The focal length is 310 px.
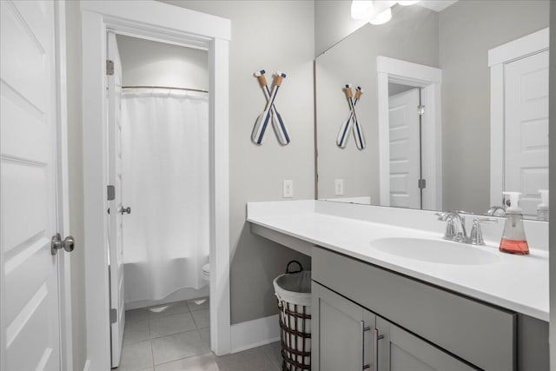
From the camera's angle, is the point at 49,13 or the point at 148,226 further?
the point at 148,226

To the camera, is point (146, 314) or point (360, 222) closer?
point (360, 222)

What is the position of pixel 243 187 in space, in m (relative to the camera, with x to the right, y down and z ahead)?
(-0.22, 0.01, 1.97)

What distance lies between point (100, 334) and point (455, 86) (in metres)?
2.14

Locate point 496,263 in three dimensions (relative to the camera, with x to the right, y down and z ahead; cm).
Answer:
(68, 24, 95)

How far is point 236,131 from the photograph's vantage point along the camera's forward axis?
1.95 meters

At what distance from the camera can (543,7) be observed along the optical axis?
1.06 metres

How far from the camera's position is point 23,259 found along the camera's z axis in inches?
33.7

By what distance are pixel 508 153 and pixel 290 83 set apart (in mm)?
1364

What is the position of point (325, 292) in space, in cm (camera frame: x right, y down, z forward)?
(19, 44, 126)

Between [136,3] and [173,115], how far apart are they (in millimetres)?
1118

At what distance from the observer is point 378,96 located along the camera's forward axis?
1.77 m

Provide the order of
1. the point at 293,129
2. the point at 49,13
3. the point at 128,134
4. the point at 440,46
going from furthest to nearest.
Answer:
the point at 128,134 > the point at 293,129 > the point at 440,46 > the point at 49,13

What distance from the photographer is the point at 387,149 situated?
1718 millimetres

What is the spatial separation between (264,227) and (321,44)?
4.39ft

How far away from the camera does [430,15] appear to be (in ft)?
4.83

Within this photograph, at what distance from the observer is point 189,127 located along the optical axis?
276cm

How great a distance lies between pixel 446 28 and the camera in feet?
4.57

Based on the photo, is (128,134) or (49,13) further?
(128,134)

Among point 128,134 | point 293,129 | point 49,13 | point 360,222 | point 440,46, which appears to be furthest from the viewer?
point 128,134

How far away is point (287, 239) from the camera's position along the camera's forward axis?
1.57 metres

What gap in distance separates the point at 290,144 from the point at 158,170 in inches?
49.3

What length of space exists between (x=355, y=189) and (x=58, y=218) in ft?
5.03
